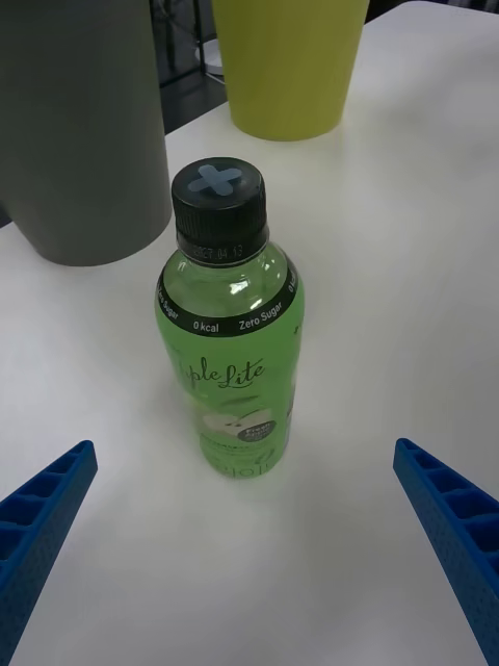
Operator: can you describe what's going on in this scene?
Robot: a green plastic drink bottle with a black cap stands on a white table between two blue gripper fingers. behind it are a gray container and a yellow-green one. the area beyond the table looks dark.
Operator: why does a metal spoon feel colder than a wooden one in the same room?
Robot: metal conducts heat away from your hand faster than wood does.
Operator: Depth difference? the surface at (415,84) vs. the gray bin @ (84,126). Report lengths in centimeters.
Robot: 30.8
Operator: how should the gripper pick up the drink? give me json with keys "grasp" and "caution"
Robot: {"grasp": "close both jaws evenly around the middle of the body and keep it upright", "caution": "use gentle force so the plastic doesn't get crushed"}
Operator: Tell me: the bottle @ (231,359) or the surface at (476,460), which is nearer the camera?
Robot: bottle @ (231,359)
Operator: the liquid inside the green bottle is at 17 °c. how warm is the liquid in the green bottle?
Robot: it's at 17 °c
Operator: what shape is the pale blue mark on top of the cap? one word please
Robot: cross
